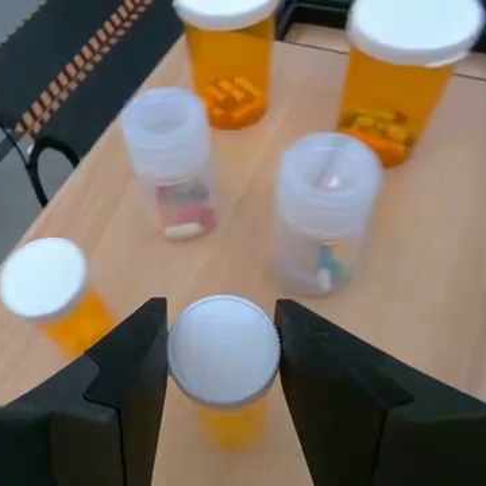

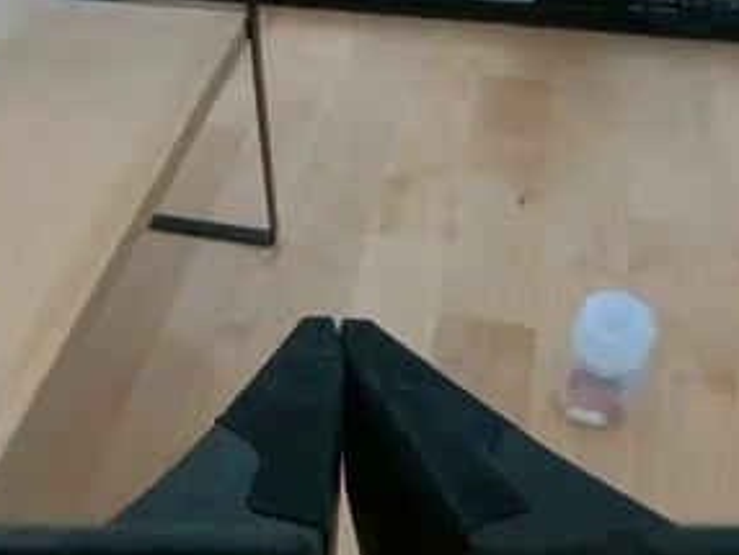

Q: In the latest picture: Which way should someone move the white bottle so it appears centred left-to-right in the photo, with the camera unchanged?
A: left
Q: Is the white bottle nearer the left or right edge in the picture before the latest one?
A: right
